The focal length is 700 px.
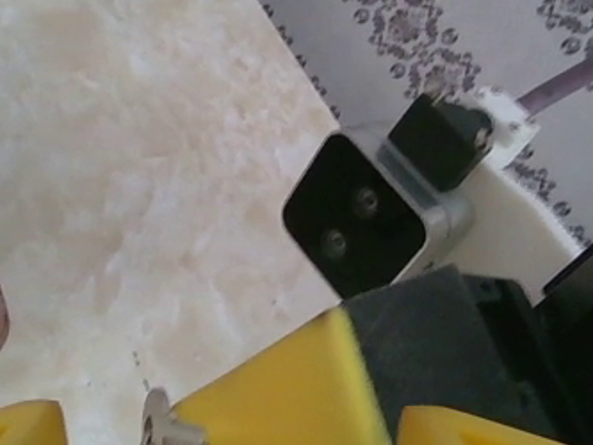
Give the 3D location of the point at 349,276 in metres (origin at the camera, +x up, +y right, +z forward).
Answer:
(-0.016, 0.015, 0.207)

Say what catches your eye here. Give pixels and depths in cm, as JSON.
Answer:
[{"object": "key", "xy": [164, 438], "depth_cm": 11.8}]

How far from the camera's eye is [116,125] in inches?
16.43

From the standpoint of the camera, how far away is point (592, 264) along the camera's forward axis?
15.6 centimetres

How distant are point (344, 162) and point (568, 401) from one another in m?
0.09

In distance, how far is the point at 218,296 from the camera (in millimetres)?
422

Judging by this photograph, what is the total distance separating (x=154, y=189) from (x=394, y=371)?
1.047ft

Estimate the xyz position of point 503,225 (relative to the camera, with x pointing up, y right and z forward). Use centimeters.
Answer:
(0.0, 5.5, 19.3)

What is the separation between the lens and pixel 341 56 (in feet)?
2.17

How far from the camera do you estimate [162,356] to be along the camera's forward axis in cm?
37.3

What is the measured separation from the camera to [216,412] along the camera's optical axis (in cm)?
12.0

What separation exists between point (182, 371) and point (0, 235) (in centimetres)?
12.1

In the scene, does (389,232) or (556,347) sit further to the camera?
(389,232)

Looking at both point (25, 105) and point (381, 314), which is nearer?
point (381, 314)

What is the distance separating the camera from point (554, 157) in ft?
2.02

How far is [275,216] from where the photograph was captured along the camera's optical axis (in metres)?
0.50

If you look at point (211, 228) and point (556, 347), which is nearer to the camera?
point (556, 347)

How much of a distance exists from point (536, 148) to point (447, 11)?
14.0 centimetres
